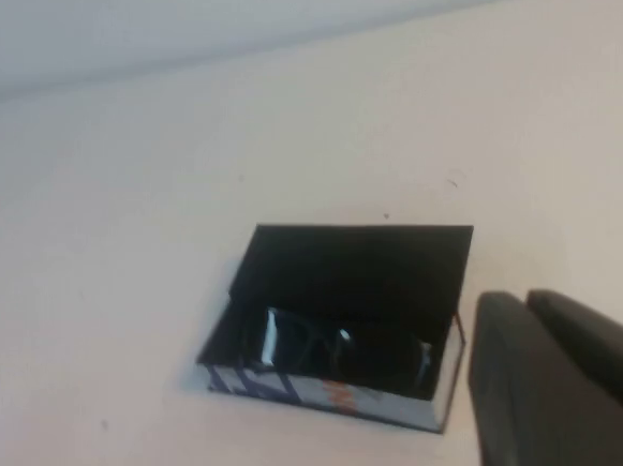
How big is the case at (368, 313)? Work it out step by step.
Actual size ≈ 16.4 cm
Edge pixels: (231, 288), (463, 331)
Apparent size = √((463 − 231)² + (331 − 288)²) = 236 px
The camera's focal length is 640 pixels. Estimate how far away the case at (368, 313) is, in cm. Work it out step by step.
Distance = focal length × actual size ÷ apparent size = 640 × 16.4 ÷ 236 = 44.5 cm
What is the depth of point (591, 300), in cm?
41.7
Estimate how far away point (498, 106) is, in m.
0.586
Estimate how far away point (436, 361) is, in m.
0.378
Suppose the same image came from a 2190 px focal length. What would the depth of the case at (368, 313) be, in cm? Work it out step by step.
Distance = focal length × actual size ÷ apparent size = 2190 × 16.4 ÷ 236 = 152.2 cm
